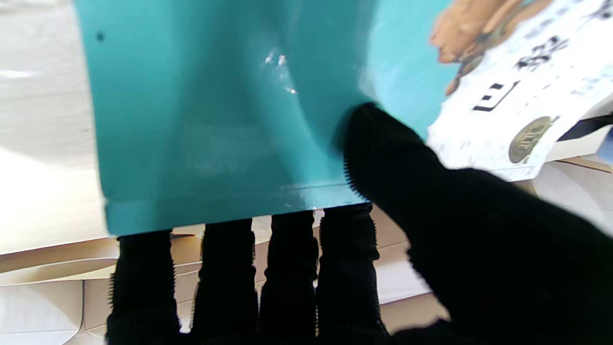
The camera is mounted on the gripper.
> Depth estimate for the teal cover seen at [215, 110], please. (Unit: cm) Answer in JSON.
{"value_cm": 8.1}
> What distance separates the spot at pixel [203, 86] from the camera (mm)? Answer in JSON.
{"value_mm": 74}
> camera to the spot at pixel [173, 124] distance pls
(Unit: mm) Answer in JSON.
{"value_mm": 81}
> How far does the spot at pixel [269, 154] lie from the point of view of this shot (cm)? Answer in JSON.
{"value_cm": 9.8}
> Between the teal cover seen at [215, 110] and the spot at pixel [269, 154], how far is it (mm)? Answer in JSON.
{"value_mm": 26}
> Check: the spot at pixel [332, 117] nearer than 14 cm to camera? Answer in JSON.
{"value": true}
